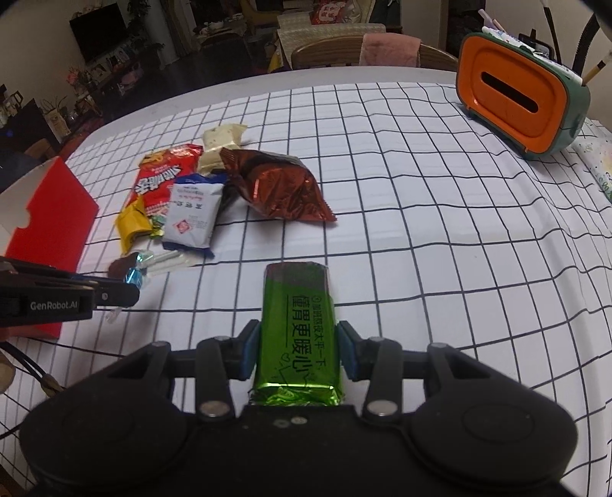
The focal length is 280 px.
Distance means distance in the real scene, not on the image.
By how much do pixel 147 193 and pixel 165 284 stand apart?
0.125m

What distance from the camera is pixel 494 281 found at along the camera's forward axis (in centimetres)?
21.3

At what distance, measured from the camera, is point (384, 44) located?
0.554 meters

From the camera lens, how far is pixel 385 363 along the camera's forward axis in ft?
0.261

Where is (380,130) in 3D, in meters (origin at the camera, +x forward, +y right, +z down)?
(0.347, 0.108, -0.176)

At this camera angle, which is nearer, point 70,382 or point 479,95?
point 70,382

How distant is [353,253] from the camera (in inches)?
9.79

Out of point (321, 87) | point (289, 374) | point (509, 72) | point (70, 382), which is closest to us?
point (289, 374)

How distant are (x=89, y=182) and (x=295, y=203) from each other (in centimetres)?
41.8

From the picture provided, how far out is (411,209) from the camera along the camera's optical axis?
0.876 feet

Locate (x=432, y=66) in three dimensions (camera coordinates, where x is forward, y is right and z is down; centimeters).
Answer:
(54.7, 33.9, -49.9)

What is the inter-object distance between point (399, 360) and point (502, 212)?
0.269 m

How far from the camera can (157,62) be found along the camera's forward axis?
10.174 feet

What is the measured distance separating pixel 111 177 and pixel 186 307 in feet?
1.050

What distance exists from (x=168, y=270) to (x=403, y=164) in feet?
0.930

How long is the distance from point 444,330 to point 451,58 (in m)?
0.704

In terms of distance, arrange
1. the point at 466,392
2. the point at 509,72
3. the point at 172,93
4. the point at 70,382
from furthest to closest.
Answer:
the point at 172,93 → the point at 509,72 → the point at 70,382 → the point at 466,392

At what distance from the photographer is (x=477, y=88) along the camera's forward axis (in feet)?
1.004

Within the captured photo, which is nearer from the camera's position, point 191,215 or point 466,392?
point 466,392

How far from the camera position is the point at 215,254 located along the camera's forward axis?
0.267m

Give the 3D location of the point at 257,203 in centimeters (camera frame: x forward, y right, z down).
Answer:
(22.3, -3.4, -4.6)

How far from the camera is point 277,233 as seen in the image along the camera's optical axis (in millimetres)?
272

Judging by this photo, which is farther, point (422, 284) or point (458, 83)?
point (458, 83)
